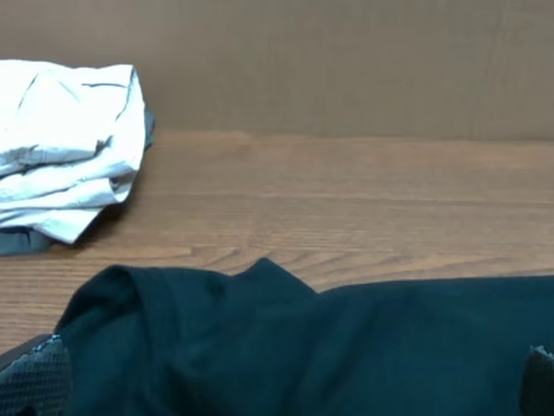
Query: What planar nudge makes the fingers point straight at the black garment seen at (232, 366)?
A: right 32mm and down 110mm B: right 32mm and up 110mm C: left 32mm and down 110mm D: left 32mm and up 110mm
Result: C
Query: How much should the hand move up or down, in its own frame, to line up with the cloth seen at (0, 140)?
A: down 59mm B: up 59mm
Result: A
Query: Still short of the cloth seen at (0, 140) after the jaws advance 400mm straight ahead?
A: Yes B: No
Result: B
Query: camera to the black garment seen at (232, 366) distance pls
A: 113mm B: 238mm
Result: B
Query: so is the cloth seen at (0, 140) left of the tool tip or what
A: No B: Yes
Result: B
